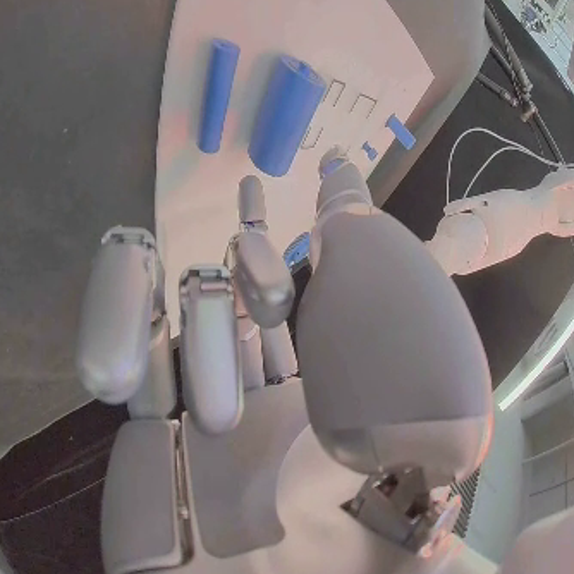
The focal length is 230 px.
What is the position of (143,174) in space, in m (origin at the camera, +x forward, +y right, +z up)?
(0.117, -0.087, 0.051)

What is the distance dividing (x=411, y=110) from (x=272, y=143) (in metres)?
0.32

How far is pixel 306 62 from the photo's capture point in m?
0.13

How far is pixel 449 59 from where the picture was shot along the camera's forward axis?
248 mm

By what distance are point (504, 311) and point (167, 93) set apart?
1207 millimetres

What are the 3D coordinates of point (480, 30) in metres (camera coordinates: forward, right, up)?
(0.232, 0.381, 0.390)

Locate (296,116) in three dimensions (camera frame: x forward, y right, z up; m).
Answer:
(0.123, 0.005, 0.082)

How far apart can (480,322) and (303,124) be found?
111.4 centimetres

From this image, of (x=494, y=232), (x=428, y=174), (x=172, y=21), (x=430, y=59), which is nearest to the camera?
(x=172, y=21)

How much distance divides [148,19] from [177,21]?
13mm

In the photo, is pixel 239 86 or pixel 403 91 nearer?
pixel 239 86

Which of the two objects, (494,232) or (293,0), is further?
(494,232)

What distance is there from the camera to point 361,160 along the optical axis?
1.000ft

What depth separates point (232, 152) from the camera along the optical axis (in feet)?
0.50

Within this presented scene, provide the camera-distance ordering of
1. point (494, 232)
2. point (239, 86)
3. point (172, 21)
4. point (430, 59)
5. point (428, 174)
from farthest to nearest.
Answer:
point (428, 174)
point (494, 232)
point (430, 59)
point (239, 86)
point (172, 21)

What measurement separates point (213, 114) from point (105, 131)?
0.06 meters

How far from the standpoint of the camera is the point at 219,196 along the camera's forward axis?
180mm

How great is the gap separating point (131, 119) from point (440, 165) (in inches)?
33.33

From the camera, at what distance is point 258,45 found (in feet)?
0.32

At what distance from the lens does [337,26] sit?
0.11 m

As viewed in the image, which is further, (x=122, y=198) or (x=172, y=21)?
(x=122, y=198)

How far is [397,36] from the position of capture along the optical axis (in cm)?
15.1

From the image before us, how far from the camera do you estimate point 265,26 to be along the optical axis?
0.09 m
